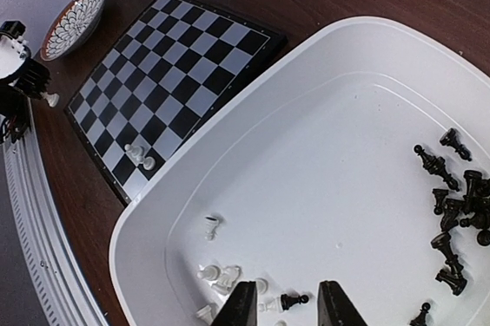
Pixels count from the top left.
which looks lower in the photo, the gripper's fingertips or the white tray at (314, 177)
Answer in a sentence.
The gripper's fingertips are lower in the photo.

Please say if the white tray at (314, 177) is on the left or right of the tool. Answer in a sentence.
Relative to the end effector, the white tray at (314, 177) falls on the right.

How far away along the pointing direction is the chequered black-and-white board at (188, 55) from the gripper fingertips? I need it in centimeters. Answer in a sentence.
The chequered black-and-white board at (188, 55) lies ahead of the gripper tips, along the gripper axis, by 31.7 centimeters.

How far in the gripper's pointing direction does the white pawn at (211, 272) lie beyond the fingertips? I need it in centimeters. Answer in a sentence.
The forward offset of the white pawn at (211, 272) from the gripper's fingertips along the approach axis is 12.8 centimeters.

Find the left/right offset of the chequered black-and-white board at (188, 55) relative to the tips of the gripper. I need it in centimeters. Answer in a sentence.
Seen from the wrist camera, the chequered black-and-white board at (188, 55) is offset from the fingertips by 12.8 centimeters left.

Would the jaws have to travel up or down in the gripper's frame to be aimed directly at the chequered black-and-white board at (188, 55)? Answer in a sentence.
For pointing at the chequered black-and-white board at (188, 55), the required vertical shift in the gripper's own frame is up.

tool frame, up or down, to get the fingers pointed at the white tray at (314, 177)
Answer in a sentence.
For pointing at the white tray at (314, 177), the required vertical shift in the gripper's frame is down.

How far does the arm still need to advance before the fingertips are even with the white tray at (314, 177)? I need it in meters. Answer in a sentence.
The approach depth from the fingertips to the white tray at (314, 177) is about 0.181 meters.

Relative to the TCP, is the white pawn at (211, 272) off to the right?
no

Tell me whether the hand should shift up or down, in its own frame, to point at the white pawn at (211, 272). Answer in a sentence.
To aim directly at the white pawn at (211, 272), the end effector must shift, in its own frame, down.

